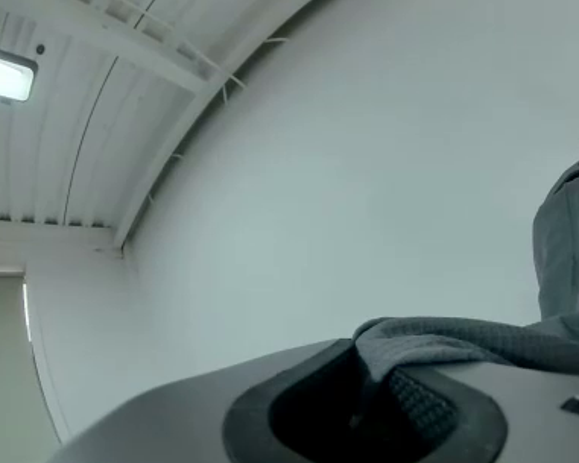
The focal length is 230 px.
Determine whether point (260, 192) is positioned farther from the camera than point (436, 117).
yes
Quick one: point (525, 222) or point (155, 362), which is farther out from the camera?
point (155, 362)
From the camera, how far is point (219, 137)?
about 1.44 meters
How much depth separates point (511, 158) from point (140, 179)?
about 1.19 meters
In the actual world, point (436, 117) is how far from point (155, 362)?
about 2.67 meters
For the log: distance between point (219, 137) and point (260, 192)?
about 0.55 meters
